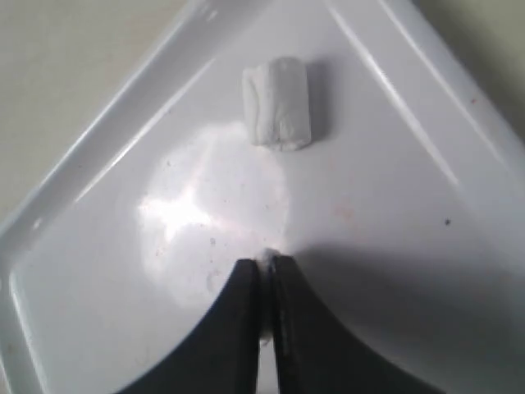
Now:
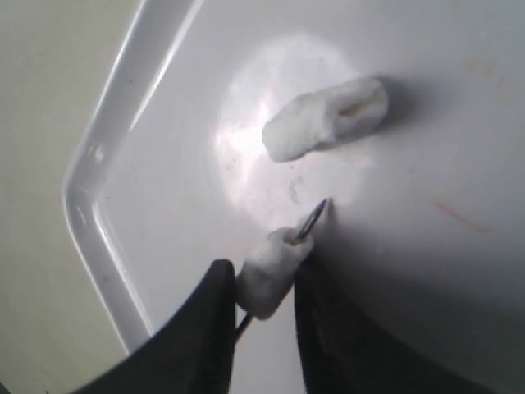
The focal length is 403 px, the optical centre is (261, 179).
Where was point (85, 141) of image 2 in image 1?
[20, 210]
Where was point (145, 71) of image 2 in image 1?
[96, 161]
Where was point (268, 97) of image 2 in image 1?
[200, 204]
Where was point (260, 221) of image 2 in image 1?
[178, 304]
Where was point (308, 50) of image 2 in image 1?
[235, 176]
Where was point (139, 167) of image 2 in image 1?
[70, 242]
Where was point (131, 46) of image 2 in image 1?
[88, 140]
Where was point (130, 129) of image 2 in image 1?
[70, 206]
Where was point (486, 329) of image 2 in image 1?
out of view
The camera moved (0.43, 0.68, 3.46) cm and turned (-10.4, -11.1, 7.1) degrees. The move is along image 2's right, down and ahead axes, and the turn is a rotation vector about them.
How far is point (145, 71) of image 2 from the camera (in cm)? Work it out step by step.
Same point in image 1: (96, 161)
Lens distortion: small
Corrected for the turn = (96, 161) rotated by (10.4, 11.1, -7.1) degrees = (174, 105)
Shift in y = 105 − 71 = 34 px
Pixels from centre = 105 − 179 = -74 px
Depth = (focal length × move down − pixels from centre × move ahead) / shift = (403 × 0.68 − (-74) × 3.46) / 34 = (274.04 − (-256.04)) / 34 = 530.08 / 34 = 15.6 cm
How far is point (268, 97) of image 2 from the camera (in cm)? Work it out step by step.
Same point in image 1: (200, 204)
Lens distortion: small
Corrected for the turn = (200, 204) rotated by (10.4, 11.1, -7.1) degrees = (277, 133)
Shift in y = 133 − 97 = 36 px
Pixels from centre = 133 − 179 = -46 px
Depth = (focal length × move down − pixels from centre × move ahead) / shift = (403 × 0.68 − (-46) × 3.46) / 36 = (274.04 − (-159.16)) / 36 = 433.2 / 36 = 12.0 cm
